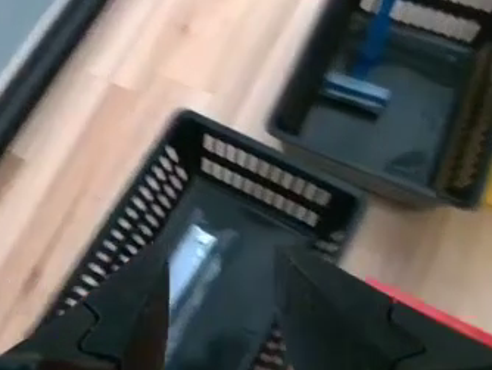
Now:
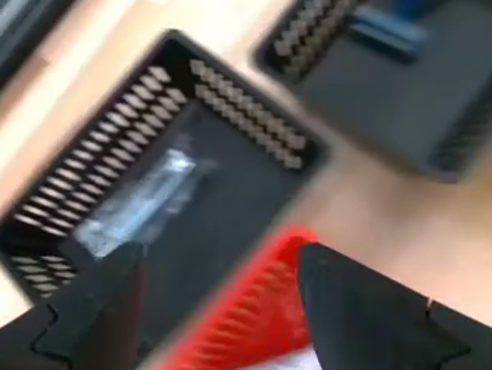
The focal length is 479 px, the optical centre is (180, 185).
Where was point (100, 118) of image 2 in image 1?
[127, 202]
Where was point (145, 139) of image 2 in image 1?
[156, 221]
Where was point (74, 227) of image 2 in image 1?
hidden
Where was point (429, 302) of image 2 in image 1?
on the gripper
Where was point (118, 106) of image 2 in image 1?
[141, 189]
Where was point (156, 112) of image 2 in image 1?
[167, 192]
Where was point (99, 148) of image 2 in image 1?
[122, 234]
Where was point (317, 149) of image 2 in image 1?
[351, 199]
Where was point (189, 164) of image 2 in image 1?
[211, 235]
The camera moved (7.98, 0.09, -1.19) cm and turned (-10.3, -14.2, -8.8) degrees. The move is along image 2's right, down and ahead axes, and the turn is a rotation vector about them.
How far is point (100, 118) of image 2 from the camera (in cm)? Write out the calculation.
Match in image 1: (127, 202)
Lens distortion: small
With the camera's turn undone = (127, 202) rotated by (10.3, 14.2, 8.8) degrees = (251, 116)
Shift in x = 251 − 100 = 151 px
Pixels from centre = 251 − 180 = 71 px
Depth = (focal length × move right − pixels from centre × move ahead) / shift = (479 × 7.98 − 71 × (-1.19)) / 151 = (3822.42 − (-84.49)) / 151 = 3906.91 / 151 = 25.9 cm
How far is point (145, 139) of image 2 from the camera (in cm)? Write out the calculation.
Match in image 1: (156, 221)
Lens distortion: small
With the camera's turn undone = (156, 221) rotated by (10.3, 14.2, 8.8) degrees = (277, 140)
Shift in x = 277 − 145 = 132 px
Pixels from centre = 277 − 180 = 97 px
Depth = (focal length × move right − pixels from centre × move ahead) / shift = (479 × 7.98 − 97 × (-1.19)) / 132 = (3822.42 − (-115.43)) / 132 = 3937.85 / 132 = 29.8 cm
